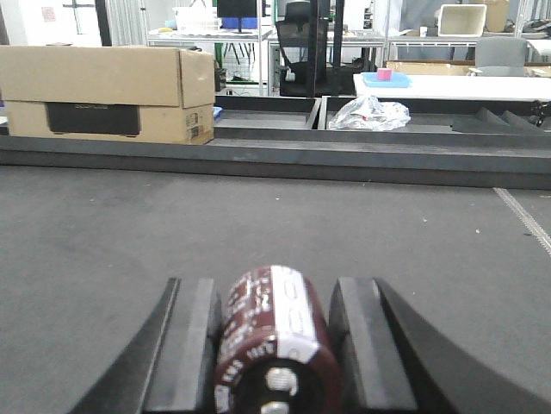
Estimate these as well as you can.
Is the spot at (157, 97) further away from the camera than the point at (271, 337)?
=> yes
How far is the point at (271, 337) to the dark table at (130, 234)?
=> 74.2 cm
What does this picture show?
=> A gripper over a dark grey surface has a shiny dark red object between its fingers, with a cardboard box and office furniture in the background.
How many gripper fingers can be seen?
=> Two fingers
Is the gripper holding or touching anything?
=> Yes, it has a shiny, rounded dark red object between its fingers.
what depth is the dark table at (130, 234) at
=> 78.0 cm
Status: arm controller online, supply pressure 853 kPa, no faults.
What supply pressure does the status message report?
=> The supply pressure is 853 kPa.
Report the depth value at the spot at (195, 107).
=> 106.5 cm
